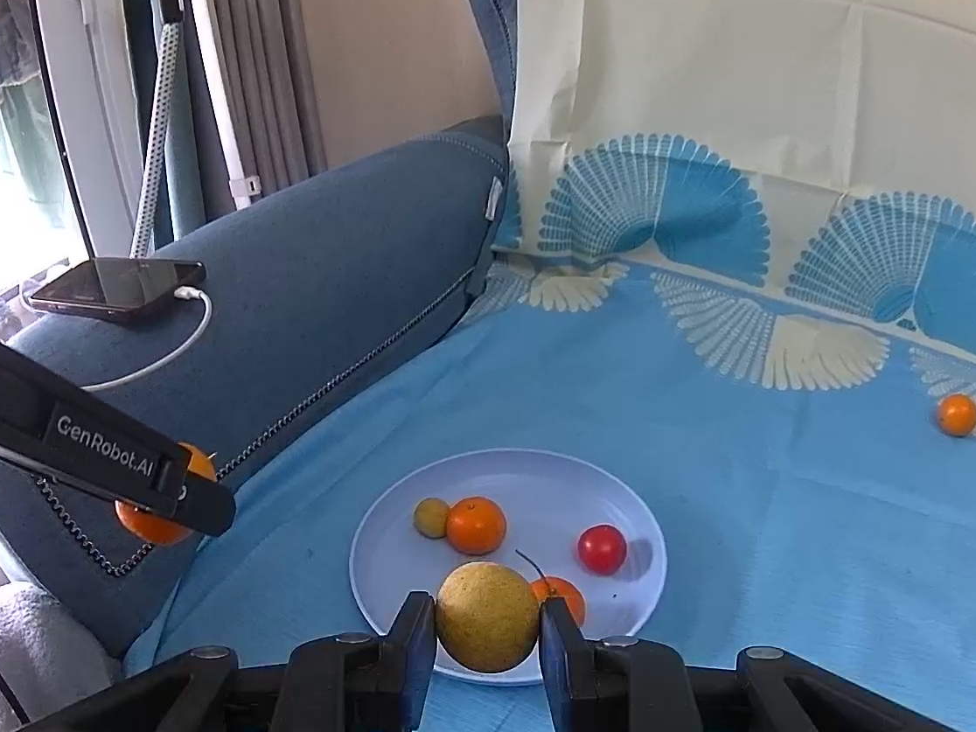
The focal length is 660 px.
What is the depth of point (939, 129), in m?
0.48
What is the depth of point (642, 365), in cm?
58.7
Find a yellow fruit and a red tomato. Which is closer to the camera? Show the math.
Yellow fruit: pixel (488, 611), depth ≈ 13.2 cm
Red tomato: pixel (600, 544), depth ≈ 40.3 cm
Compare the depths: 13.2 < 40.3
Answer: yellow fruit
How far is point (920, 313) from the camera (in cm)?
57.5
